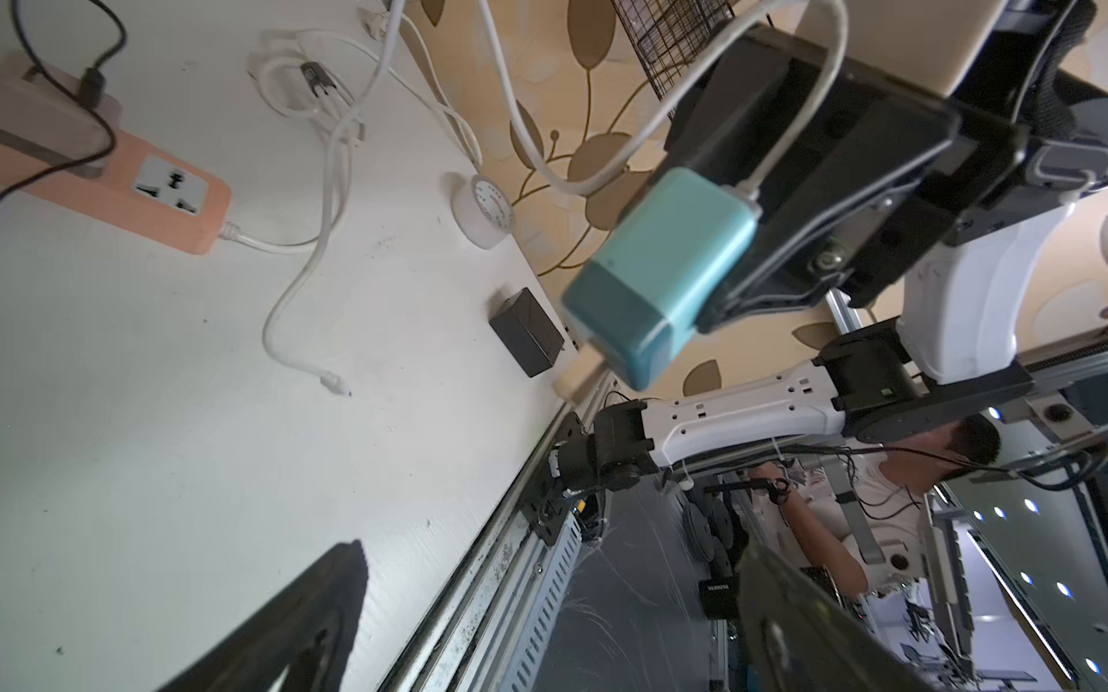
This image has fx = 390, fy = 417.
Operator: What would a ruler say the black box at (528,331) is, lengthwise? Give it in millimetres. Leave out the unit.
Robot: 109
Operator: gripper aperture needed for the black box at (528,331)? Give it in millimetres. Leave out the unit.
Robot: 77
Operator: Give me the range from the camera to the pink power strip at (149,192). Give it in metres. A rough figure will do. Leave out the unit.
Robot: 0.25
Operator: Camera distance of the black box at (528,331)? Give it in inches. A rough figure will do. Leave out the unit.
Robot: 21
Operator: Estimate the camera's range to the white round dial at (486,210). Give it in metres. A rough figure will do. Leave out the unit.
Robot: 0.56
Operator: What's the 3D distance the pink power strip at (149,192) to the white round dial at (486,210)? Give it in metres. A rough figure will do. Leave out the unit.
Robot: 0.36
